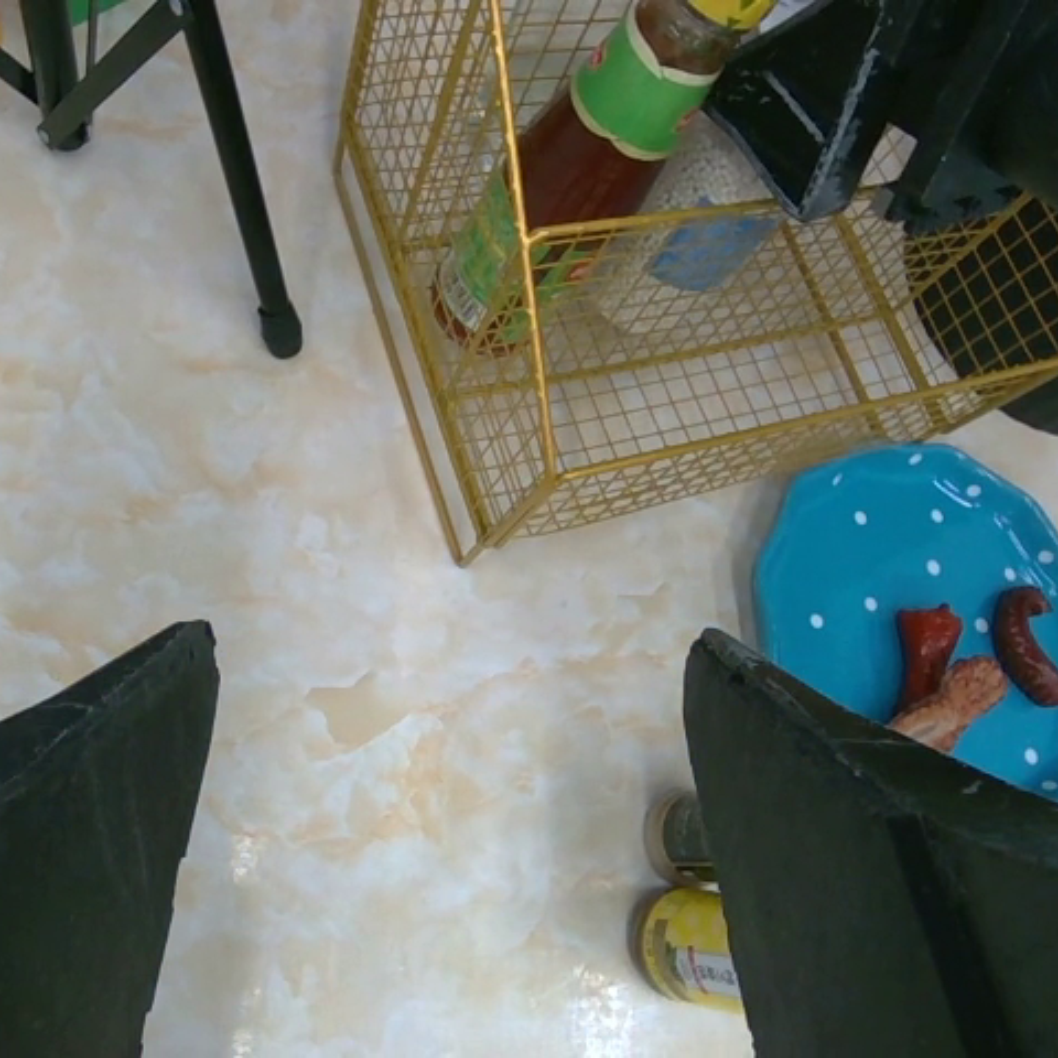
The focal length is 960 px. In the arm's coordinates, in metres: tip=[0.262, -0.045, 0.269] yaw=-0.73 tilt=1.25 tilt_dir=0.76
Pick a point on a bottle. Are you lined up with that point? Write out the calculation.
Bottle: at (598, 142)
Going straight down, the gripper lands at: (291, 804)
Offset right in the picture: about 0.071 m
Offset up in the picture: about 0.194 m
Picture right, in the arm's axes = (cos(yaw), sin(yaw)) = (cos(-0.73), sin(-0.73)) = (0.745, -0.667)
Picture up, in the arm's axes = (-sin(yaw), cos(yaw)) = (0.667, 0.745)
Move = offset right * picture right + offset up * picture up = 0.071 * (0.745, -0.667) + 0.194 * (0.667, 0.745) = (0.182, 0.097) m
Goal = tip + move = (0.262, -0.045) + (0.182, 0.097) = (0.444, 0.052) m
Distance to move = sqrt(0.182^2 + 0.097^2) = 0.206 m
Lined up (within 0.02 m)? 0.206 >= 0.02, so no
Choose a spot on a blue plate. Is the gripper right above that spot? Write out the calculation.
Blue plate: at (909, 530)
Going straight down, the gripper lands at: (291, 804)
Offset right in the picture: about 0.303 m
Offset up in the picture: about 0.141 m
Picture right, in the arm's axes = (cos(yaw), sin(yaw)) = (cos(-0.73), sin(-0.73)) = (0.745, -0.667)
Picture up, in the arm's axes = (-sin(yaw), cos(yaw)) = (0.667, 0.745)
Move = offset right * picture right + offset up * picture up = 0.303 * (0.745, -0.667) + 0.141 * (0.667, 0.745) = (0.320, -0.097) m
Goal = tip + move = (0.262, -0.045) + (0.320, -0.097) = (0.582, -0.142) m
Distance to move = sqrt(0.320^2 + (-0.097)^2) = 0.334 m
Lined up (within 0.02 m)? 0.334 >= 0.02, so no
